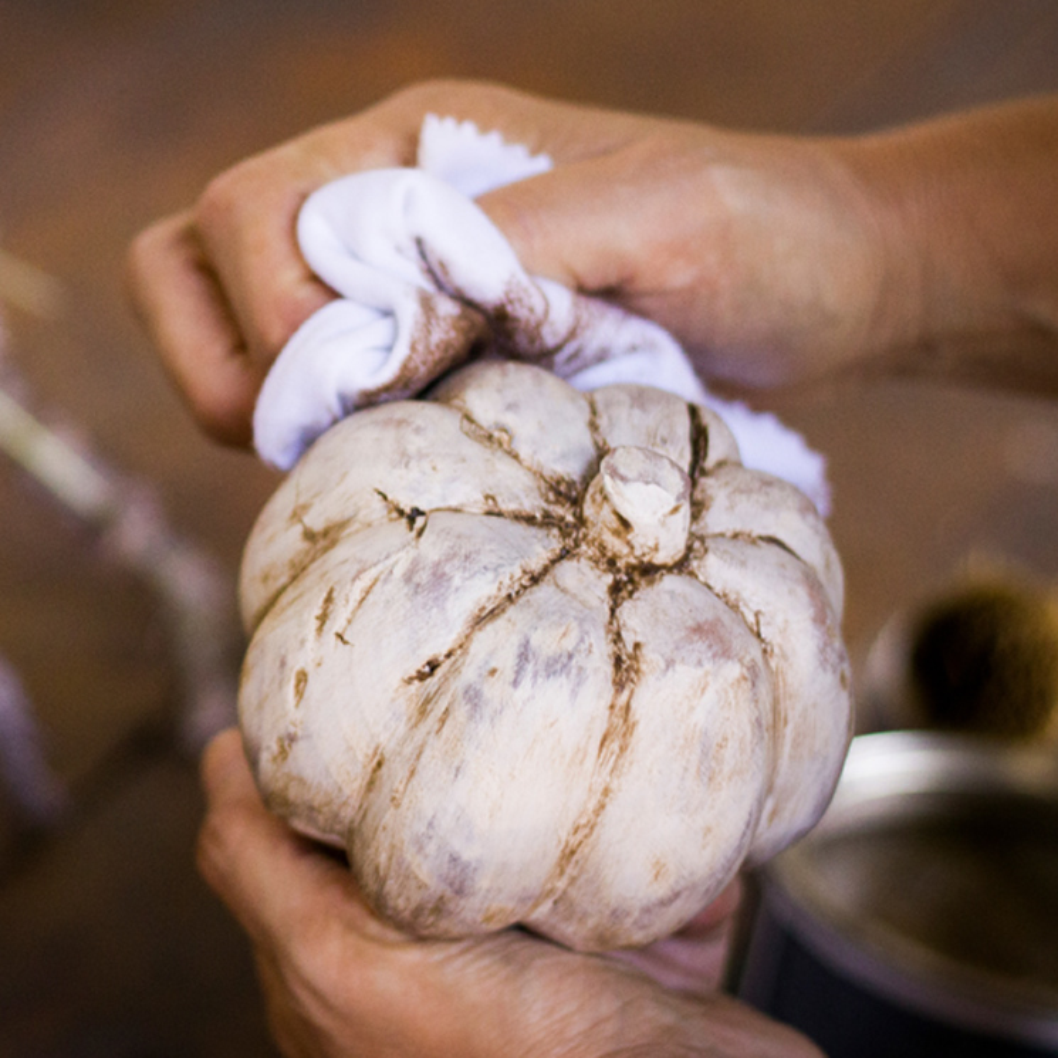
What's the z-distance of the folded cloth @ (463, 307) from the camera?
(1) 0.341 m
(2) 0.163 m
(1)
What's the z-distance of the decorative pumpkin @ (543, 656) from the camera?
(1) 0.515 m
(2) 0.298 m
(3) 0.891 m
(2)
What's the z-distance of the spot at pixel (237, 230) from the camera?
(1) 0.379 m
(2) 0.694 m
(1)
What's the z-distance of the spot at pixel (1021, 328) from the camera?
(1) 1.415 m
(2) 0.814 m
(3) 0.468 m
(3)
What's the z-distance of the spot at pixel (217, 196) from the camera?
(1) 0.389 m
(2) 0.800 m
(1)
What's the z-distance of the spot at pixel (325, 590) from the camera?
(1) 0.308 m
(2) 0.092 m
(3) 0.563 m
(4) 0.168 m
(1)
